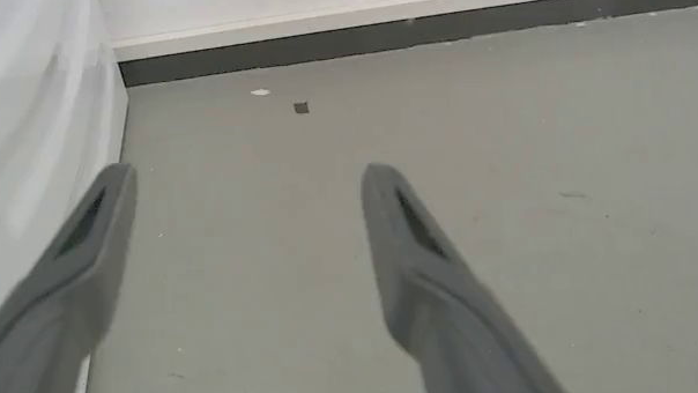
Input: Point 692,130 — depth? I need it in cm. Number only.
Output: 67.0
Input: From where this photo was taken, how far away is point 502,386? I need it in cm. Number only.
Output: 7.6
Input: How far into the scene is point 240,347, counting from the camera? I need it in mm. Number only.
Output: 485
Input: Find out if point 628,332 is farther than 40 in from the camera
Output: Nope
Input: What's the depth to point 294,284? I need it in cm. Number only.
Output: 52.9
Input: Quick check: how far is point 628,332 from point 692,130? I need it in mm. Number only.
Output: 281
